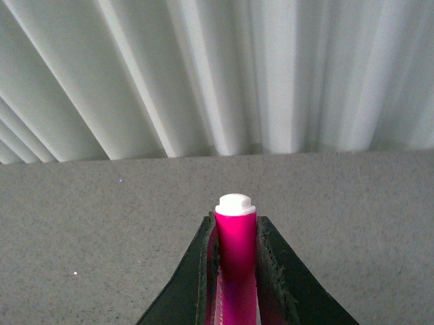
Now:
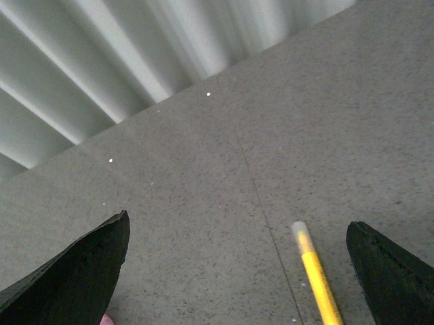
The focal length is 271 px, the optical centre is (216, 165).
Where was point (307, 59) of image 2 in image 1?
out of view
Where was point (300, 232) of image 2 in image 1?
out of view
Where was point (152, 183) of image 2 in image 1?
hidden
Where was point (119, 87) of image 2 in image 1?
[246, 126]
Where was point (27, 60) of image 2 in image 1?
[174, 73]
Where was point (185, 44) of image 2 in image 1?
[337, 114]
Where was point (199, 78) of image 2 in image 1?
[328, 148]
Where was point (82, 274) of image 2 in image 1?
on the gripper
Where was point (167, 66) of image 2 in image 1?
[307, 127]
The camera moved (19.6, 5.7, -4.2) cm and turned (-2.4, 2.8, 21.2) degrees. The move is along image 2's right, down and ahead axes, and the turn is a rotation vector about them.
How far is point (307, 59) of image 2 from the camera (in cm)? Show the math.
In image 1: out of view, so can't triangulate
Depth by eye: about 44.6 cm
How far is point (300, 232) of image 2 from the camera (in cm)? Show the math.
In image 1: out of view, so can't triangulate
Depth by eye: about 28.3 cm
